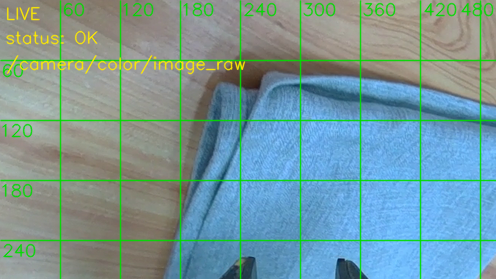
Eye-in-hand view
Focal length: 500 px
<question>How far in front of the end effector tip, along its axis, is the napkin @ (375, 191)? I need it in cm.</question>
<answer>Approximately 10.4 centimeters.</answer>
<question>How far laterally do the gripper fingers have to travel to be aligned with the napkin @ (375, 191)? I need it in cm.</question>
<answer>Close to 4.3 centimeters right.</answer>
